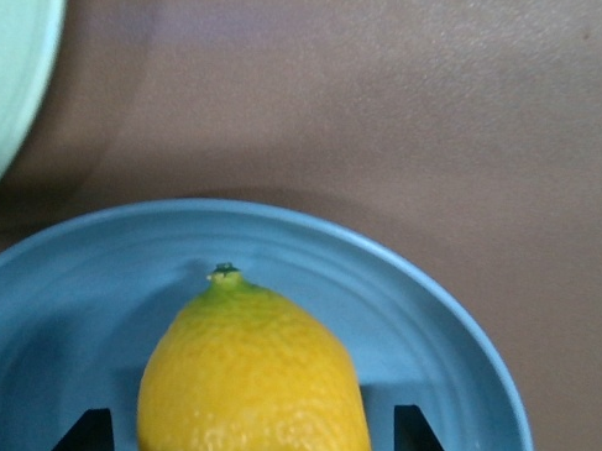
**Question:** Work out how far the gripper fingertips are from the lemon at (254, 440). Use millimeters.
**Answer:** about 65 millimeters

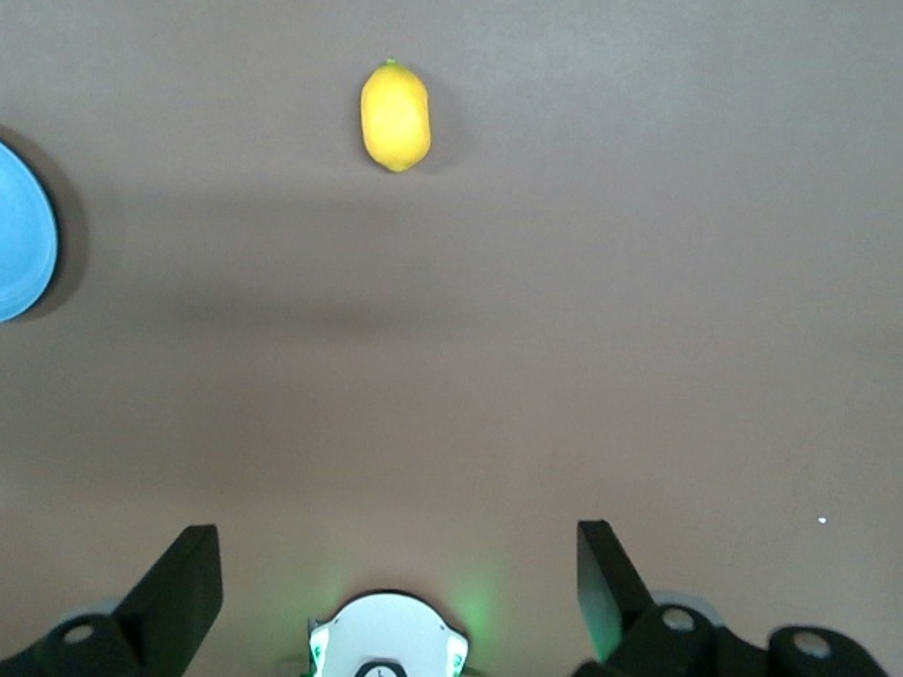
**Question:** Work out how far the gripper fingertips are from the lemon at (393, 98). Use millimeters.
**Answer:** about 387 millimeters

